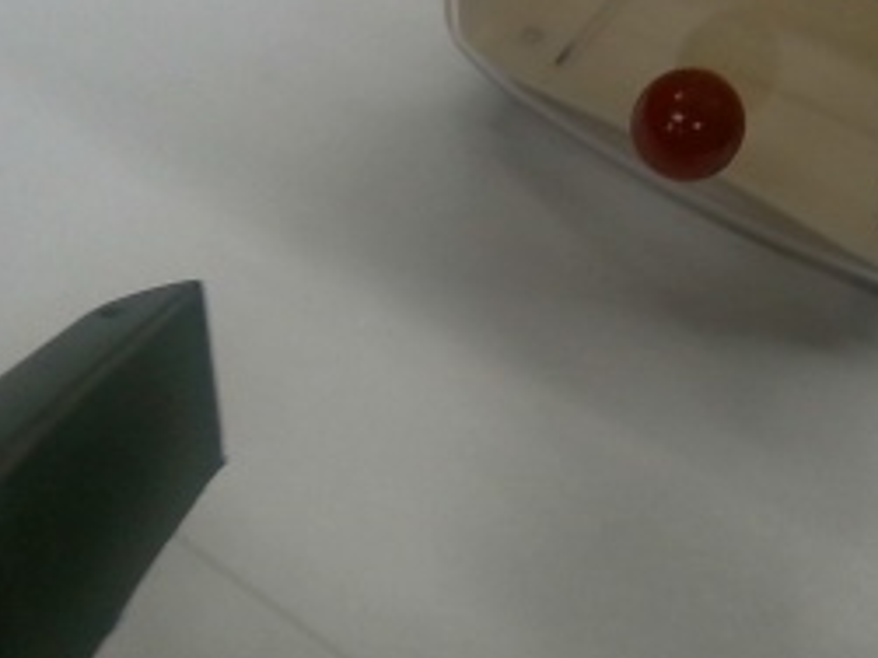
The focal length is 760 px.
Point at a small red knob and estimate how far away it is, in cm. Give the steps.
Position in the image: (690, 110)
Edge pixels: (631, 124), (743, 124)
Apparent span = 743 − 631 = 112 px
True span ≈ 1.7 cm
Depth = focal length × true span / apparent span = 760 × 1.7 / 112 = 11.5 cm
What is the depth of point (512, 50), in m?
0.172
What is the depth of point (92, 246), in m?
0.166
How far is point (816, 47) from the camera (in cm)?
17.7
